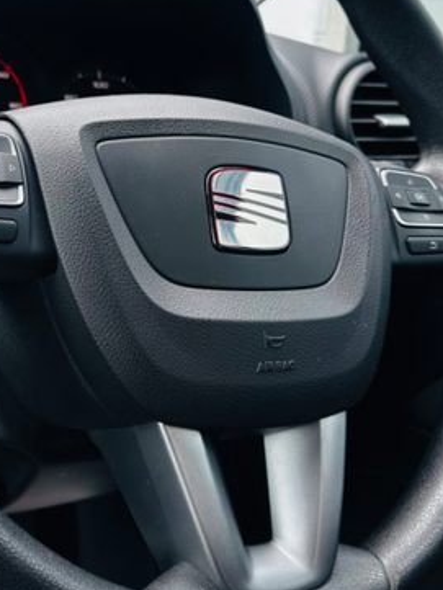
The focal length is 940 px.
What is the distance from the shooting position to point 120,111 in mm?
676

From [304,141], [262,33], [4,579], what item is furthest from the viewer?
[262,33]

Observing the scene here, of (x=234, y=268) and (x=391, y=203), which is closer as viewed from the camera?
(x=234, y=268)

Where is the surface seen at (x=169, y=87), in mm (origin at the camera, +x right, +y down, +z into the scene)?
(-65, -261, 1164)

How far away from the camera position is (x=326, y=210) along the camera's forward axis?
0.75 meters

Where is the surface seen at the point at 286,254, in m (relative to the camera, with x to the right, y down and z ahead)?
(0.05, -0.03, 0.71)

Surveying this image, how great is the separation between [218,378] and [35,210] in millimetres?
170

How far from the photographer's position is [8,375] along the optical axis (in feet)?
2.40

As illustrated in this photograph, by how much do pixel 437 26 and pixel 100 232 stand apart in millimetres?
410

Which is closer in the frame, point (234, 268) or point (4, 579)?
point (4, 579)

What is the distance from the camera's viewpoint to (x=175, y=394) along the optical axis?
652mm

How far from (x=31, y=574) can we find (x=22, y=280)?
0.65ft

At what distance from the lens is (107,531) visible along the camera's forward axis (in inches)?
50.7

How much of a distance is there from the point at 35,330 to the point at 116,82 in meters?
0.54

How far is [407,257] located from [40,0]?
21.2 inches

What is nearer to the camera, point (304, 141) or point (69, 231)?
point (69, 231)

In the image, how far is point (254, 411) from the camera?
0.68 meters

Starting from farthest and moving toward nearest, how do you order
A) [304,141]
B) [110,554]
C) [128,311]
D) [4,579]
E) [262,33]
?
[110,554], [262,33], [304,141], [128,311], [4,579]

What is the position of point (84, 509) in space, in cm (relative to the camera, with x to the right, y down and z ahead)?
(-19, 29, 131)

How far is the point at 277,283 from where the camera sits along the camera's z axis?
2.29 ft

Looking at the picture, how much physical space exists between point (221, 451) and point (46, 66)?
494 mm

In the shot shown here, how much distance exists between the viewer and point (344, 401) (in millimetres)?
736

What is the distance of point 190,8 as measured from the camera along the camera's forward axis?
1.06 m
